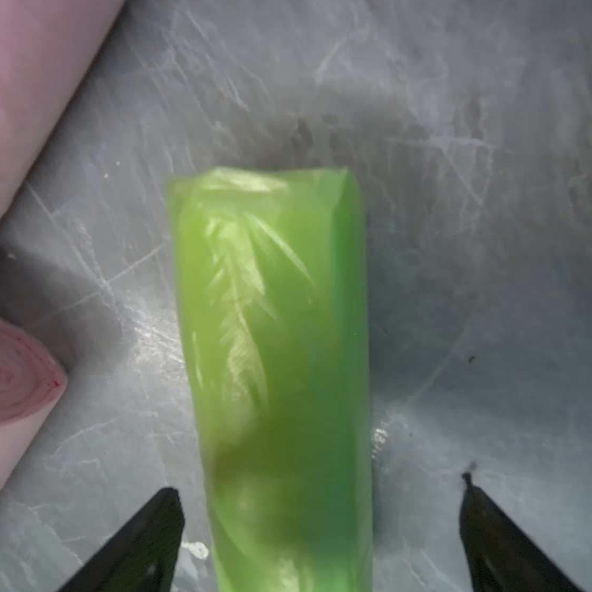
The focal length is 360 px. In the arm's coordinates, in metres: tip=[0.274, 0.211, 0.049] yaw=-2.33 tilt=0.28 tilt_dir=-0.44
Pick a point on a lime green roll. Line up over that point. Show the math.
Lime green roll: pixel (267, 233)
Spot straight below the gripper: (320, 507)
Offset right in the picture ≈ -0.011 m
Offset up in the picture ≈ 0.067 m
Picture right, in the arm's axes = (cos(yaw), sin(yaw)) = (cos(-2.33), sin(-2.33)) = (-0.688, -0.725)
Picture up, in the arm's axes = (-sin(yaw), cos(yaw)) = (0.725, -0.688)
Move = offset right × picture right + offset up × picture up = -0.011 × (-0.688, -0.725) + 0.067 × (0.725, -0.688) = (0.056, -0.038) m
Target = tip + move = (0.274, 0.211) + (0.056, -0.038) = (0.330, 0.173) m
Distance to move = √(0.056² + (-0.038)²) = 0.068 m
Lined up to begin with (within 0.02 m)? 0.068 ≥ 0.02, so no
